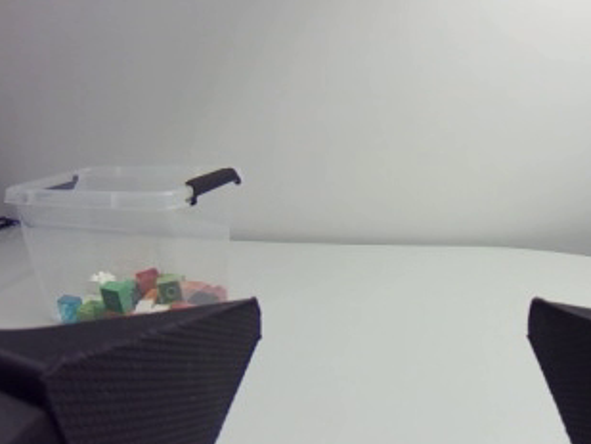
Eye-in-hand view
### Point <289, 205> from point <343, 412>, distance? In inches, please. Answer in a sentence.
Going straight from point <289, 205> to point <343, 412> covers 20.6 inches.

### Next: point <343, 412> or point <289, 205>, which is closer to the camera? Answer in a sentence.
From the camera's viewpoint, the closer of point <343, 412> and point <289, 205> is point <343, 412>.

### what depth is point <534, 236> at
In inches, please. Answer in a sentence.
The camera sees point <534, 236> at a depth of 29.1 inches.

